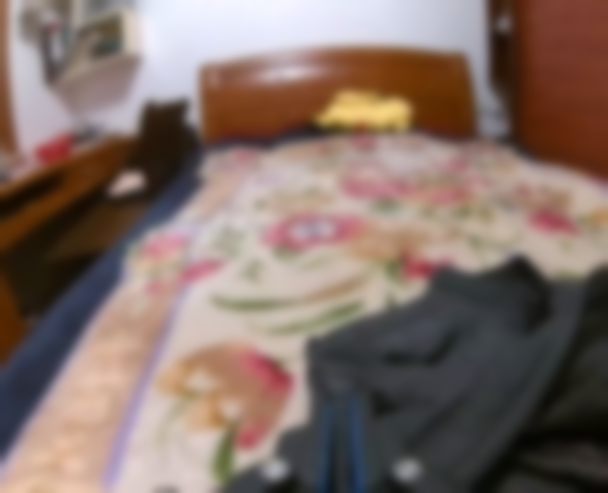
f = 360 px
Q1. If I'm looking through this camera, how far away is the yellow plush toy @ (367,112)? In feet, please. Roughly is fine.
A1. The yellow plush toy @ (367,112) sits about 5ft away.

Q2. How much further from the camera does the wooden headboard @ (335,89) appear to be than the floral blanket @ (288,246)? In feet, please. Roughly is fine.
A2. 4ft.

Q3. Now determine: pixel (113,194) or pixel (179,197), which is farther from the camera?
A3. Pixel (113,194) is further.

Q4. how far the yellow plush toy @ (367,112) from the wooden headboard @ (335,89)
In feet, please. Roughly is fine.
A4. The distance is about 1ft.

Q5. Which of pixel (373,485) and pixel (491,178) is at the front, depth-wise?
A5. Pixel (373,485) is closer.

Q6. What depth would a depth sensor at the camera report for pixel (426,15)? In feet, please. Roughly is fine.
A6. Looks like 5ft.

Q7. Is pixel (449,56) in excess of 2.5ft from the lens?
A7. yes

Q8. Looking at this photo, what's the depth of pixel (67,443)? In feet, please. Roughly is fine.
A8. Estimated at 1ft.

